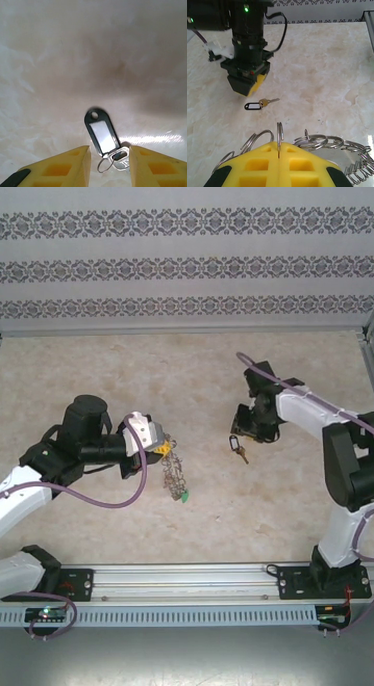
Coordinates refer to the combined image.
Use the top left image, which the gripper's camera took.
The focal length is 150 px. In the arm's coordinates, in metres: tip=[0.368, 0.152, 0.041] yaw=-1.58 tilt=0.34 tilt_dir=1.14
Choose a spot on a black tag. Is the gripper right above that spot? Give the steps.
Black tag: pixel (103, 134)
Going straight down, the gripper lands at: (122, 126)
Error right in the image ≈ -0.016 m
Error up in the image ≈ -0.010 m
Image right, in the arm's axes = (cos(yaw), sin(yaw)) = (cos(-1.58), sin(-1.58)) = (-0.009, -1.000)
Image up, in the arm's axes = (-sin(yaw), cos(yaw)) = (1.000, -0.009)
Move = error right × image right + error up × image up = -0.016 × (-0.009, -1.000) + (-0.010) × (1.000, -0.009) = (-0.010, 0.016) m
New position = tip + move = (0.368, 0.152) + (-0.010, 0.016) = (0.358, 0.168) m
Distance to move = √((-0.010)² + 0.016²) = 0.019 m
Lined up (within 0.02 m)? 0.019 < 0.02, so yes
